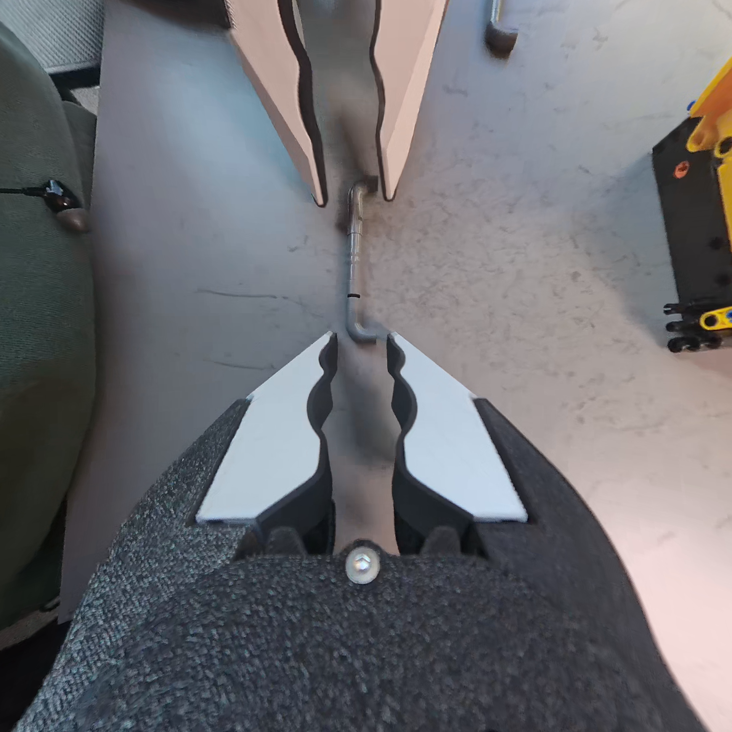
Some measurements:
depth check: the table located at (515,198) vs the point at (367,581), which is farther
I'd go with the table located at (515,198).
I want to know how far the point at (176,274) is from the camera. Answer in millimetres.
Around 164 millimetres.
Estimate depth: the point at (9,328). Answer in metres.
Roughly 0.118 metres.
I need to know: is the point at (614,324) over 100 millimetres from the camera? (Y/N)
Y
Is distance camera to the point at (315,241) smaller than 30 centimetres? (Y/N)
Y
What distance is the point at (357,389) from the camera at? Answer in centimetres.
I'd say 15.5 centimetres.
